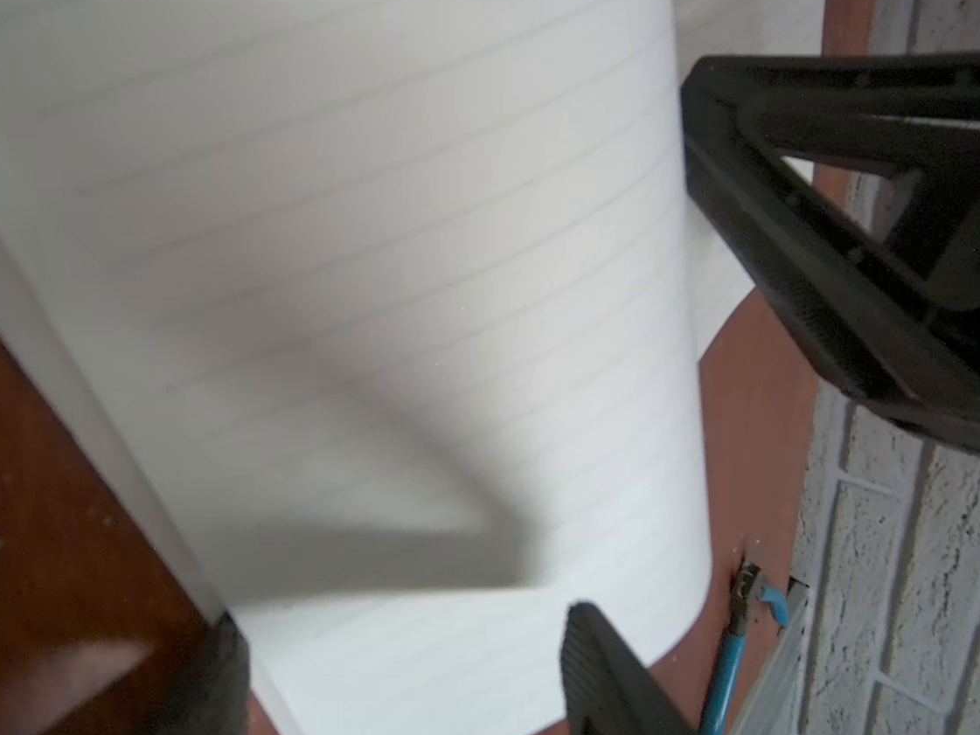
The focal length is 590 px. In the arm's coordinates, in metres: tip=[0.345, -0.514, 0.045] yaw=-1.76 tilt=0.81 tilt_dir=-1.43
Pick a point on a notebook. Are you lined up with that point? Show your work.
Notebook: at (267, 24)
Going straight down, the gripper lands at: (343, 556)
Error right in the image ≈ -0.021 m
Error up in the image ≈ 0.082 m
Image right, in the arm's axes = (cos(yaw), sin(yaw)) = (cos(-1.76), sin(-1.76)) = (-0.188, -0.982)
Image up, in the arm's axes = (-sin(yaw), cos(yaw)) = (0.982, -0.188)
Move = error right · image right + error up · image up = -0.021 · (-0.188, -0.982) + 0.082 · (0.982, -0.188) = (0.084, 0.005) m
Target = tip + move = (0.345, -0.514) + (0.084, 0.005) = (0.429, -0.509) m
Length of the move = √(0.084² + 0.005²) = 0.084 m
Lined up (within 0.02 m)? 0.084 ≥ 0.02, so no
